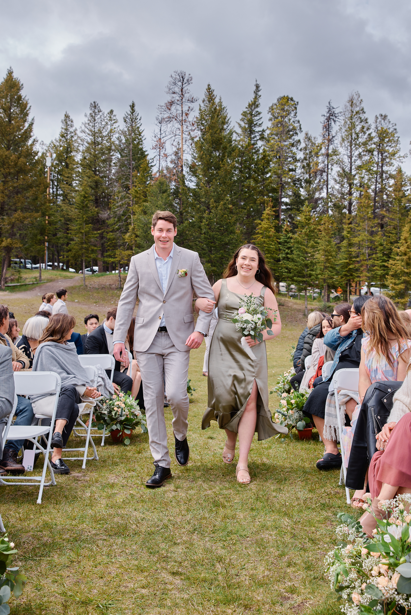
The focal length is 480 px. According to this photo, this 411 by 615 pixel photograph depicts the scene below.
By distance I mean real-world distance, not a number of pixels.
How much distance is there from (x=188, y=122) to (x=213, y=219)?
8414mm

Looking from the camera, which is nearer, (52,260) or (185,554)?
(185,554)

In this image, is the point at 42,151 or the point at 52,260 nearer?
the point at 42,151

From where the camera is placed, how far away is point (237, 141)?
4047 centimetres

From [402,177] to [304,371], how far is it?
34.9 metres

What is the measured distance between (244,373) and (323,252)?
2899 centimetres

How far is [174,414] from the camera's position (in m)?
4.42

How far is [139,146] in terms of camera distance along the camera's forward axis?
4138 centimetres

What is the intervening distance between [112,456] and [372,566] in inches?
155

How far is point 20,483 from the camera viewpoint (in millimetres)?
4023

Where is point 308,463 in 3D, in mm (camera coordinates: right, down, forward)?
(1067, 1616, 4996)

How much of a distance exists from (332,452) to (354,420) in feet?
3.89

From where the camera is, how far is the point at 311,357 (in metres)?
6.50

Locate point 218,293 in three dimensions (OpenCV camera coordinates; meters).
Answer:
(0.13, -0.14, 4.83)

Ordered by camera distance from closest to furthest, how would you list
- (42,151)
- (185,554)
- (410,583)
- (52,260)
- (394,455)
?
(410,583)
(394,455)
(185,554)
(42,151)
(52,260)

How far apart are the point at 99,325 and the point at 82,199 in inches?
1194

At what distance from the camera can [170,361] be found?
4.32 metres

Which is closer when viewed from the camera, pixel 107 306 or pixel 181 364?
pixel 181 364

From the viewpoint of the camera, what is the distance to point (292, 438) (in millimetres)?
6180

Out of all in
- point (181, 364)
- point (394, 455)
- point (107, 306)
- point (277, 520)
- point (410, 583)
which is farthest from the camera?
point (107, 306)

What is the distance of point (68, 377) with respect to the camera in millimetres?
5016

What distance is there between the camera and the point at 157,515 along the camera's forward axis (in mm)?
3521

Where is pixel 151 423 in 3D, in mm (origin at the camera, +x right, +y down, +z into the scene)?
(-478, 1023, 4242)
